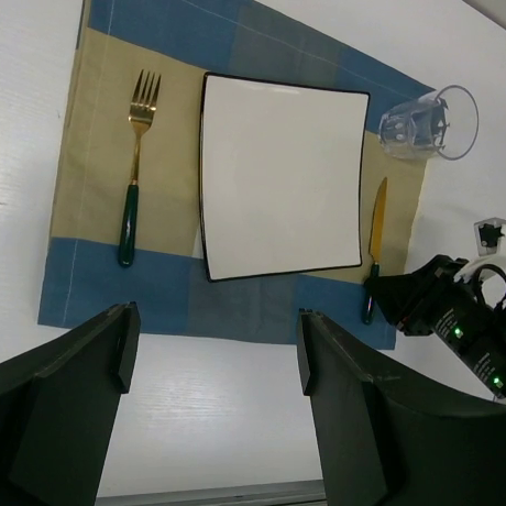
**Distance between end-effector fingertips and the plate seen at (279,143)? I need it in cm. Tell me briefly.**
Straight-line range from the fingertips to the plate: 38.0 cm.

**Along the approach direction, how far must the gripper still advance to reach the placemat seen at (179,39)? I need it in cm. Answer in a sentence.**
Along the tool axis, the placemat sits beyond the tool tip by 36.8 cm.

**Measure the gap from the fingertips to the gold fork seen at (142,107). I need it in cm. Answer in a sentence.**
From the fingertips, the distance to the gold fork comes to 33.6 cm.

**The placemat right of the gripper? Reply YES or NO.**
NO

